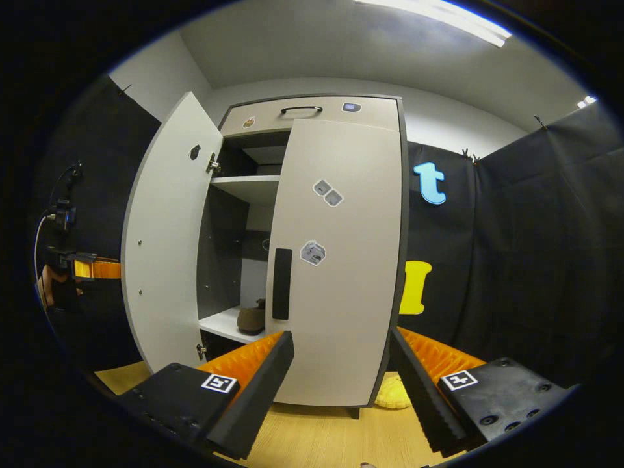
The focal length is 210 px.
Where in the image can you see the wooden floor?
(323, 442)

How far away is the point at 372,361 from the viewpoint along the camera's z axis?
0.354 m

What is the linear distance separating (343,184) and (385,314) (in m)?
0.314

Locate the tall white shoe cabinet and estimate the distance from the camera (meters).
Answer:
(310, 117), 0.501 meters

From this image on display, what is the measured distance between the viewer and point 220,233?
626mm

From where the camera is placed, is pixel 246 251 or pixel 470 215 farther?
pixel 470 215

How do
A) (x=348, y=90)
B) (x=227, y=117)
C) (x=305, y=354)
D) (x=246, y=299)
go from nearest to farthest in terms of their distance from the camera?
(x=305, y=354) < (x=227, y=117) < (x=246, y=299) < (x=348, y=90)

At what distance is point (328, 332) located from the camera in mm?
376

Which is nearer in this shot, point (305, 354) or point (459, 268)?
point (305, 354)

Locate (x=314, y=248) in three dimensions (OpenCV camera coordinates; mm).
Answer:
(5, 32, 401)

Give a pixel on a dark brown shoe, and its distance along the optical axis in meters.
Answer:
[251,318], 0.506 meters

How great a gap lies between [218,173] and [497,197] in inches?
51.43

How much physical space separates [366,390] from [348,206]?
1.624ft

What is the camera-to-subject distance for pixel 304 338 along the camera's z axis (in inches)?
14.99

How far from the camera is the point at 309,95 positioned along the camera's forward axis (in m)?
0.522

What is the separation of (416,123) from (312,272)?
1.476m

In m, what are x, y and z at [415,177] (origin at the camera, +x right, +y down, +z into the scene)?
(0.553, -0.356, 0.989)

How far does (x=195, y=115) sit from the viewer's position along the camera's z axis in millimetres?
395

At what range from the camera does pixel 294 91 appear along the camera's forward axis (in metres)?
1.434

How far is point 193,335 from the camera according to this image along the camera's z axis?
0.436 m
